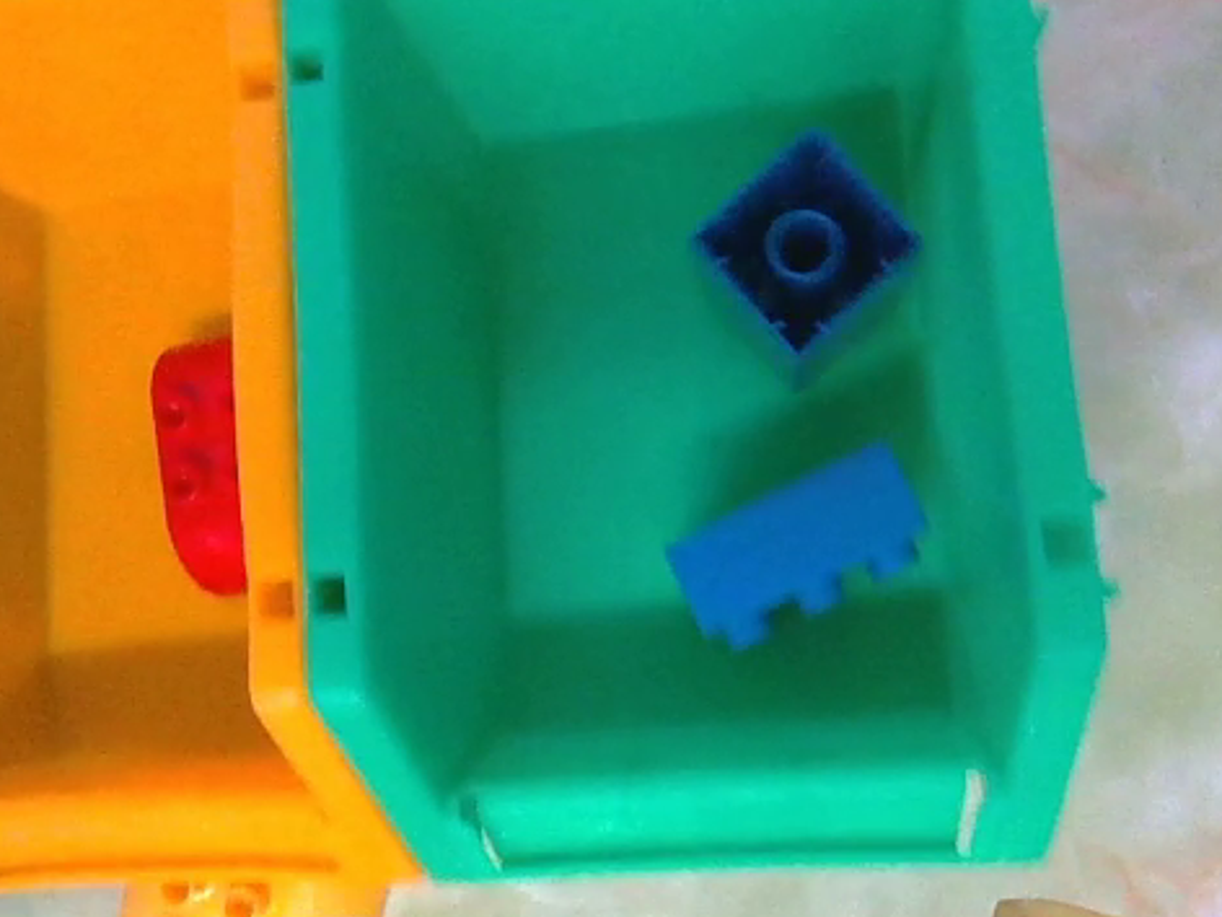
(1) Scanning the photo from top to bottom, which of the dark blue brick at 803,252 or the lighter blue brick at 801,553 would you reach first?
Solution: the dark blue brick
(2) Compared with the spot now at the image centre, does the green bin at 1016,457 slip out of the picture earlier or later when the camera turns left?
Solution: earlier
